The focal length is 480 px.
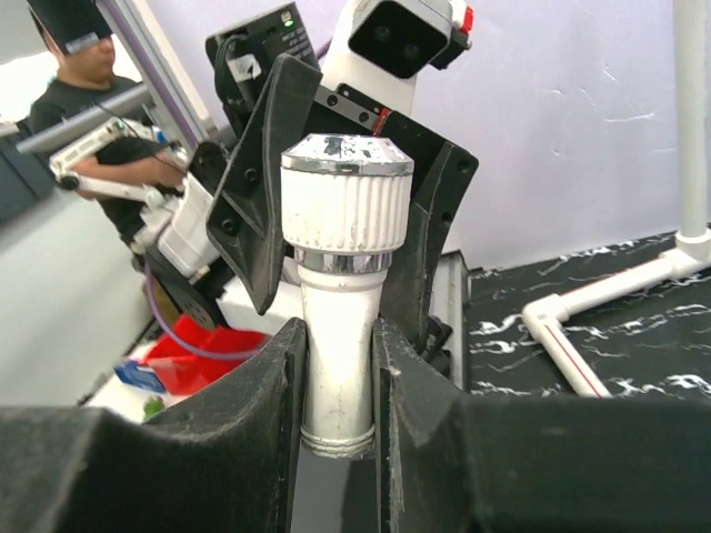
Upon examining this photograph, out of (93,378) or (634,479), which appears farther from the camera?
(93,378)

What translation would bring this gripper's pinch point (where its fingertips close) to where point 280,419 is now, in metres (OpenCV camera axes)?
(-0.011, 0.012, -0.051)

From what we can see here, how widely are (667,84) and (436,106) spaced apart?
0.927 feet

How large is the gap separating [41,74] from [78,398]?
1841 millimetres

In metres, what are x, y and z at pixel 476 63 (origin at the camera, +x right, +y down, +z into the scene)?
(0.153, -0.257, 0.607)

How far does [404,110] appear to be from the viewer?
27.7 centimetres

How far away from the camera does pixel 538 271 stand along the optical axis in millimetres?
662

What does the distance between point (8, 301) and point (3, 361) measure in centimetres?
25.6

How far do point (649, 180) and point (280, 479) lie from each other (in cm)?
71.1

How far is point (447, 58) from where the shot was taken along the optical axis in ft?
0.845

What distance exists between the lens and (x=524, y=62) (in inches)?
23.45

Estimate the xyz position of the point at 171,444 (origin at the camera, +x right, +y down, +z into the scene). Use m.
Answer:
(-0.017, 0.016, 0.043)

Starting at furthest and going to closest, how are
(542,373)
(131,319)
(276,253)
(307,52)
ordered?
1. (131,319)
2. (542,373)
3. (307,52)
4. (276,253)

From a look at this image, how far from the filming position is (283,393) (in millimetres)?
102

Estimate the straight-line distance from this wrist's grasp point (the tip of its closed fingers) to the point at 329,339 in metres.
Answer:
0.016

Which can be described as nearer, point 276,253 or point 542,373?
point 276,253

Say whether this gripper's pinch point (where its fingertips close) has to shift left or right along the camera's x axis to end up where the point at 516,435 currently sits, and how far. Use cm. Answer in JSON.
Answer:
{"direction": "right", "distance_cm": 1.6}

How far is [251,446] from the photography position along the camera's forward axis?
7.2 cm

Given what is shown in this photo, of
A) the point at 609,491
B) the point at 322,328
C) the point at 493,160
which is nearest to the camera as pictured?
the point at 609,491

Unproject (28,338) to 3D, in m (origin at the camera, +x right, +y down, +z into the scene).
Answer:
(-1.445, 0.316, 2.136)

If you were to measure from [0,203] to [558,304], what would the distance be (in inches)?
95.82

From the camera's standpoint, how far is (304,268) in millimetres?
133

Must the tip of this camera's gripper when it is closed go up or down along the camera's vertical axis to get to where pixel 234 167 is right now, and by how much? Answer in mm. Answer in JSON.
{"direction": "up", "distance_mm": 69}

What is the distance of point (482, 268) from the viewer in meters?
0.755

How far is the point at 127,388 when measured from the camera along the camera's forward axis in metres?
0.818

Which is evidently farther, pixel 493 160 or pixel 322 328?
pixel 493 160

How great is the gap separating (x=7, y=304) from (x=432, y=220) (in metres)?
2.405
